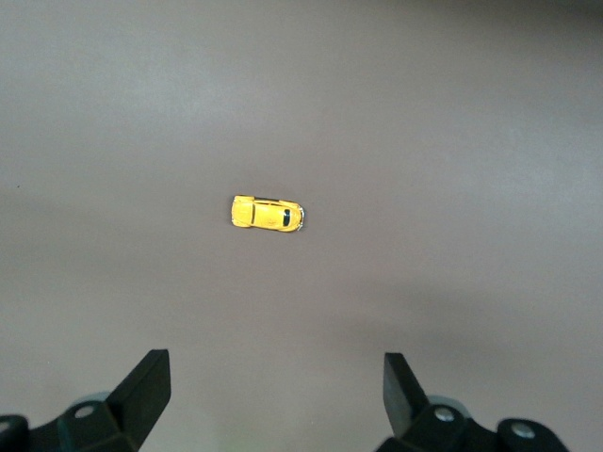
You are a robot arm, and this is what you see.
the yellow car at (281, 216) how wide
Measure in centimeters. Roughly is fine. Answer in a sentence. It measures about 5 centimeters.
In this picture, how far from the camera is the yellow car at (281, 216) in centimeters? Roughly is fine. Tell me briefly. About 54 centimeters.
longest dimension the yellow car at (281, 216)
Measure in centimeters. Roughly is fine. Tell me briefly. 11 centimeters, roughly.
